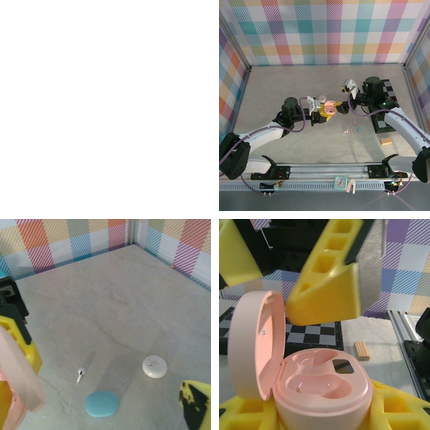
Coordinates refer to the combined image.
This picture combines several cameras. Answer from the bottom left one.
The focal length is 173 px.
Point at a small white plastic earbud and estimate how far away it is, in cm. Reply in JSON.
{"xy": [81, 373], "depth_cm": 36.3}
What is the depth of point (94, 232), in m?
0.719
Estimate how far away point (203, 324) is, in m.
0.435
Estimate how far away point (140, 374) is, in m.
0.362
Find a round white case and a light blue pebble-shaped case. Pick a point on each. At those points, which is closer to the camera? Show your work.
Round white case: pixel (155, 366), depth: about 35.0 cm
Light blue pebble-shaped case: pixel (101, 404), depth: about 30.6 cm
Depths: 30.6 < 35.0
Closer to the camera: light blue pebble-shaped case
